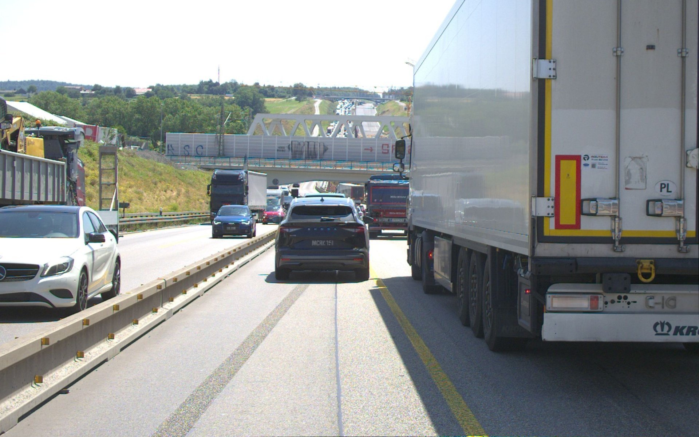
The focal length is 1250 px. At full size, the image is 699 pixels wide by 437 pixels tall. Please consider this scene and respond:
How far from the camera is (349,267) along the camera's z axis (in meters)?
23.0

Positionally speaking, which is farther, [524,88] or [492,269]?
[492,269]

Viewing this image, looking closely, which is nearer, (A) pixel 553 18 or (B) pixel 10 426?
(B) pixel 10 426

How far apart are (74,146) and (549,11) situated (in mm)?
26085

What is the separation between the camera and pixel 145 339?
519 inches

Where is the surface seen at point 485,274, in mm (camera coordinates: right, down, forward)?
(1577, 683, 14213)

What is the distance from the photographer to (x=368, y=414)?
8998 mm

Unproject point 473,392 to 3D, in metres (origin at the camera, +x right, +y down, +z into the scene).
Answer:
(1.01, 1.41, 9.95)

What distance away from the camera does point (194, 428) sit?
8.14m

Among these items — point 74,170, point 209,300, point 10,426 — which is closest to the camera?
point 10,426

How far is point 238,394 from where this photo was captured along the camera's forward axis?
32.0 ft

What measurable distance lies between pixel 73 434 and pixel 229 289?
12.9 metres

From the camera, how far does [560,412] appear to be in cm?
904

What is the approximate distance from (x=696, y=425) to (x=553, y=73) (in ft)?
8.74

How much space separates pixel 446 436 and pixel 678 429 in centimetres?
164

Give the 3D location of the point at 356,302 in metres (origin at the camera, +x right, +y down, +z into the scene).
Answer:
(0.15, 1.31, 18.56)

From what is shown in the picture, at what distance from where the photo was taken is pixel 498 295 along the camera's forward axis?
42.6 ft

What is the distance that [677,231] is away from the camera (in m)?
9.02

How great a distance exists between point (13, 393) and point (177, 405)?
137cm

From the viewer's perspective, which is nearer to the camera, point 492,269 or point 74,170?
point 492,269

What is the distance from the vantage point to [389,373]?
11.0 m

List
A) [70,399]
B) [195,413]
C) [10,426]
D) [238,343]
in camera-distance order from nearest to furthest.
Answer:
[10,426]
[195,413]
[70,399]
[238,343]

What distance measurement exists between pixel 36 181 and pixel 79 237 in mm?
9679
